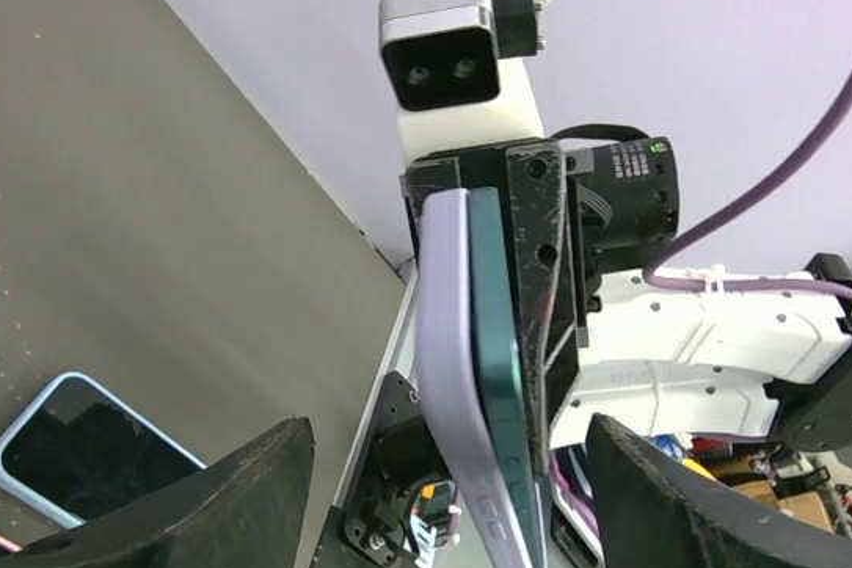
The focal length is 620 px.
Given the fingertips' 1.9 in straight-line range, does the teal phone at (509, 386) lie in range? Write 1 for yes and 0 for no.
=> 1
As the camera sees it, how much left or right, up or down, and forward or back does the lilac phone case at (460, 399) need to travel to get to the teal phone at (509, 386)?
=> 0.4 in right; 0.1 in up; 0.1 in forward
